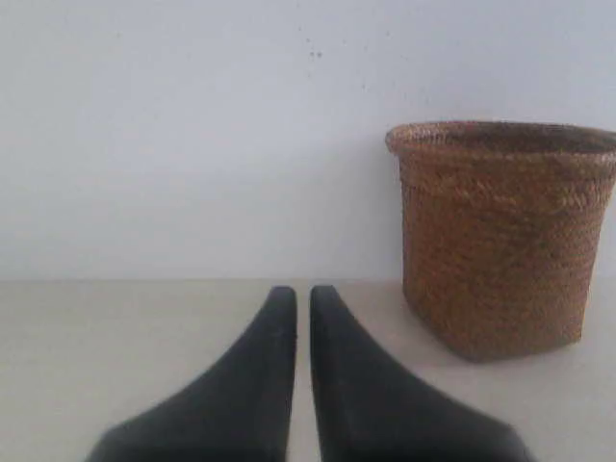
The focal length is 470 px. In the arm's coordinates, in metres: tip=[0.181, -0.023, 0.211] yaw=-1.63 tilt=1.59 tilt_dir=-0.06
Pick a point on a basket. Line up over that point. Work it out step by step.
Basket: at (500, 235)
Where the gripper would land: below the image
Gap right in the image ≈ 0.195 m
Gap up in the image ≈ 0.329 m
Image right, in the arm's axes = (cos(yaw), sin(yaw)) = (cos(-1.63), sin(-1.63)) = (-0.059, -0.998)
Image up, in the arm's axes = (-sin(yaw), cos(yaw)) = (0.998, -0.059)
Move = gap right × image right + gap up × image up = 0.195 × (-0.059, -0.998) + 0.329 × (0.998, -0.059) = (0.317, -0.214) m
New position = tip + move = (0.181, -0.023) + (0.317, -0.214) = (0.498, -0.237) m
Length of the move = √(0.317² + (-0.214)²) = 0.382 m
Lined up before moving (within 0.02 m)? 0.382 ≥ 0.02, so no
